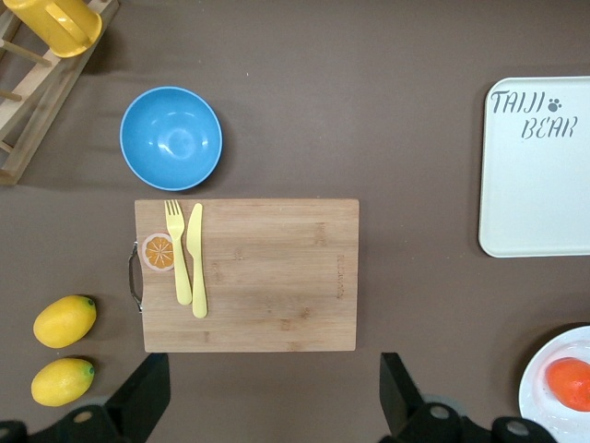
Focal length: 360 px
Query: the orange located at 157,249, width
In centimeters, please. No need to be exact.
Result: Close to 5 cm.
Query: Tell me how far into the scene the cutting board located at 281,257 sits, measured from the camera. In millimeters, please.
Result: Its depth is about 535 mm.
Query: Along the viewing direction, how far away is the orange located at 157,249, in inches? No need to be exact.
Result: The orange located at 157,249 sits about 21 in away.
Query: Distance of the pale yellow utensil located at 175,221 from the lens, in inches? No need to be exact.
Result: About 20 in from the camera.
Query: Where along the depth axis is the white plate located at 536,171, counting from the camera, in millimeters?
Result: Roughly 534 mm from the viewpoint.
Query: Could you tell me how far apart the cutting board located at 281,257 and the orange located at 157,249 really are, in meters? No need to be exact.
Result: They're about 0.18 m apart.
